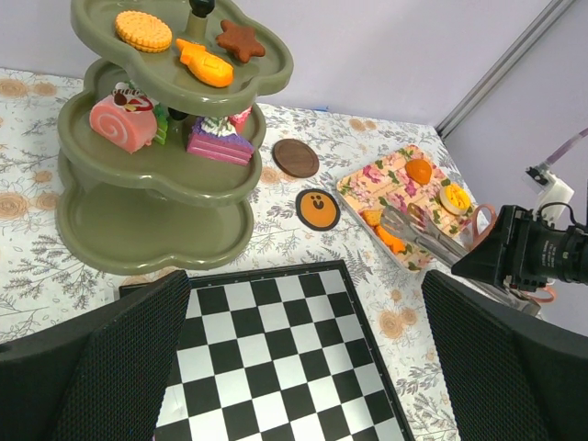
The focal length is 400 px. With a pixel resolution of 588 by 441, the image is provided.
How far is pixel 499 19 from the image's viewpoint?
76.3 cm

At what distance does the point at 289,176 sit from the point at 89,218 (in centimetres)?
32.0

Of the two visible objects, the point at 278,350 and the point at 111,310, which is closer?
the point at 111,310

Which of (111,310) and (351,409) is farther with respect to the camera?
(351,409)

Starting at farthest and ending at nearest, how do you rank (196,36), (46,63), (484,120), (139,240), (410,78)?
(484,120) > (410,78) > (46,63) > (139,240) > (196,36)

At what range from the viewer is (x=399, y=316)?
2.015ft

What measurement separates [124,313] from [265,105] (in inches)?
28.36

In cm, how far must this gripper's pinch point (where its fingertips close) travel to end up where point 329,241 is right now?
49.9

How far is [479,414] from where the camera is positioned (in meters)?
0.099

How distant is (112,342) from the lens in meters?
0.090

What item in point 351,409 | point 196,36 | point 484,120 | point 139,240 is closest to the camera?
point 196,36

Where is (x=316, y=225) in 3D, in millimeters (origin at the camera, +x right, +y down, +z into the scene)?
(38, 9, 650)

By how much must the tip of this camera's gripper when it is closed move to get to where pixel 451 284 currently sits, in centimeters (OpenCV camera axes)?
(4.5, 0.0, -2.7)

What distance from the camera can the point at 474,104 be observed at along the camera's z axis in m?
0.936

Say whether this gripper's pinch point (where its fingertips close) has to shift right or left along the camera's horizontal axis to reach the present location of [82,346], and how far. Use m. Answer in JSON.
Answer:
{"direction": "left", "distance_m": 0.047}

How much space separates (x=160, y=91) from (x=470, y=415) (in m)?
0.314

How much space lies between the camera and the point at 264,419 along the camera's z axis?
0.436m

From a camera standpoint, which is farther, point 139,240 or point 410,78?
point 410,78

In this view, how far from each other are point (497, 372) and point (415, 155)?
0.825 meters

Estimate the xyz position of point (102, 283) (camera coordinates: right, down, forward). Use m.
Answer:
(-0.225, 0.074, 0.474)

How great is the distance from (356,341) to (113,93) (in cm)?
41.7

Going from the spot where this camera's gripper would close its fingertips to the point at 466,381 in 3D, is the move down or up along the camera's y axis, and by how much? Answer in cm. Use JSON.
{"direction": "down", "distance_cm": 2.5}

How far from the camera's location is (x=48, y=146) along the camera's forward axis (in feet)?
1.795

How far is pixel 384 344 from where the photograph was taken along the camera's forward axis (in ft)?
1.884

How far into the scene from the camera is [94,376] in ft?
0.272

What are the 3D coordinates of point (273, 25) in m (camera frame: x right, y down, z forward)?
(-0.033, -0.317, 0.645)

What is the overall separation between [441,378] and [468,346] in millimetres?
545
